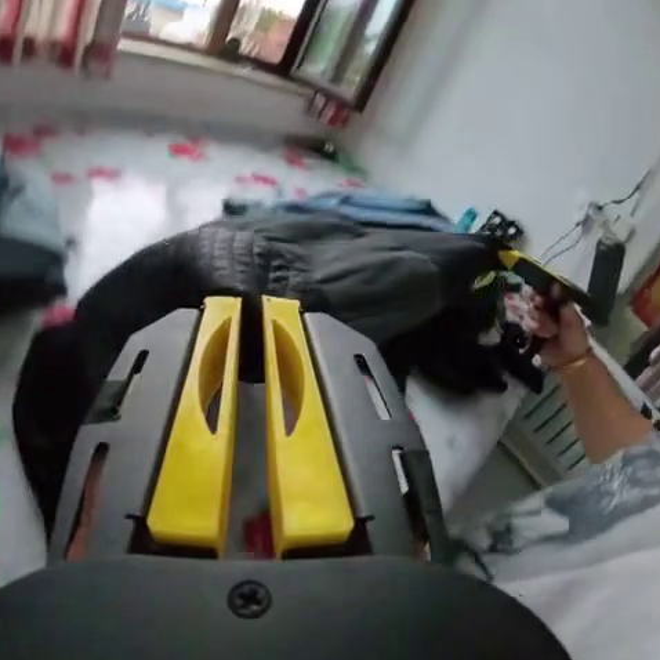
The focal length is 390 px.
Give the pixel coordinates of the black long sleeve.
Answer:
(308,274)

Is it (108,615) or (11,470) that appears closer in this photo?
(108,615)

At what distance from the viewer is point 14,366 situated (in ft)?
1.878

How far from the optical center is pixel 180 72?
64.67 inches

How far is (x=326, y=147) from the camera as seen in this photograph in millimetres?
2588

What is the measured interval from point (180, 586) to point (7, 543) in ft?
2.006

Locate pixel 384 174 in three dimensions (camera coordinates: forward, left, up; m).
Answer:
(2.528, -0.397, 1.048)

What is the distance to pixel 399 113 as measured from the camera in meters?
2.330

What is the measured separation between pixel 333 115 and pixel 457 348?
6.665ft

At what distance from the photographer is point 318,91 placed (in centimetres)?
221.8

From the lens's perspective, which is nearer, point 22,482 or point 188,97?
point 22,482

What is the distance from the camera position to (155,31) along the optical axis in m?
1.547

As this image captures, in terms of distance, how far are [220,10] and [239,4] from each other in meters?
0.133

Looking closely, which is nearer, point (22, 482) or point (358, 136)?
point (22, 482)

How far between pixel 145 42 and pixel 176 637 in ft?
7.781

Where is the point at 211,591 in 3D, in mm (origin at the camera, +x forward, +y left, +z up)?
(49, 16, -39)

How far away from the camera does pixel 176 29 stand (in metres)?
1.612

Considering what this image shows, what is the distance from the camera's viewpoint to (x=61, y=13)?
1025mm
